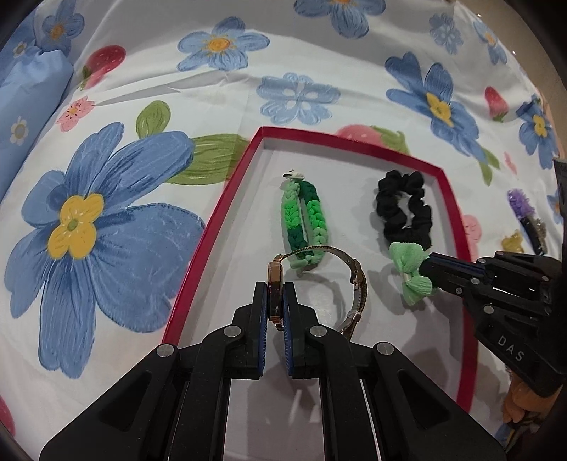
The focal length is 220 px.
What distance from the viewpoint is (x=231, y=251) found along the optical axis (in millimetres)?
159

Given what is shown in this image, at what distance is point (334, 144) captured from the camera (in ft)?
0.69

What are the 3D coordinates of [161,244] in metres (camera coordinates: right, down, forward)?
(-0.084, 0.009, 0.150)

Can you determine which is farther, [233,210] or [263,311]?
[233,210]

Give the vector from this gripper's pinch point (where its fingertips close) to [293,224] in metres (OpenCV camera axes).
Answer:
(0.015, -0.042, 0.034)

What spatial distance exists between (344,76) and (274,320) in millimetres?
353

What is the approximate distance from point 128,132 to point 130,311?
8.25 inches

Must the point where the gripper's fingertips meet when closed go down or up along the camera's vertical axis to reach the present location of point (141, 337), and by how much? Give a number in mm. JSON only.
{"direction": "down", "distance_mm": 35}

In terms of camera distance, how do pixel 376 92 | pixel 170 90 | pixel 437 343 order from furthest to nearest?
pixel 376 92
pixel 170 90
pixel 437 343

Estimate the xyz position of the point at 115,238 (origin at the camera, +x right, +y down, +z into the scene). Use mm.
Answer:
(-133, 4, 149)

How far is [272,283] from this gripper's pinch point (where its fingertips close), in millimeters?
15

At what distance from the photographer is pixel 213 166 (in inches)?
7.59

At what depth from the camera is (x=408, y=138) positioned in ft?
0.75

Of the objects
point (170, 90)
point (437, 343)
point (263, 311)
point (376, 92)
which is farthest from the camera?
point (376, 92)

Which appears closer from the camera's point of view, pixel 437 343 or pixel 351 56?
pixel 437 343

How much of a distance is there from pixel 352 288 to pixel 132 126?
0.30 metres

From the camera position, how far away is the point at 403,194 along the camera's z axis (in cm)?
17.8

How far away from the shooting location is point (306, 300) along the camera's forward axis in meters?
0.15

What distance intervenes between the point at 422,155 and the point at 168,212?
0.966 feet

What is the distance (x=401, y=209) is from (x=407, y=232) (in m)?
0.02

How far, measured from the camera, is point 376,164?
0.21 metres

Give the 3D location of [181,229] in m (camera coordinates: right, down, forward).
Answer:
(-0.070, -0.003, 0.159)

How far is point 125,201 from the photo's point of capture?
0.16m

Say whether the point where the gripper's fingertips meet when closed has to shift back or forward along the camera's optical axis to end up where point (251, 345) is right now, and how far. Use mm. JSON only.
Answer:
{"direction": "back", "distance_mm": 56}

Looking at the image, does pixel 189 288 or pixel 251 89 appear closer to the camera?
pixel 189 288

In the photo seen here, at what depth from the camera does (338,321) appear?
0.451 ft

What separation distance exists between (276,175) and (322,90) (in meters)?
0.17
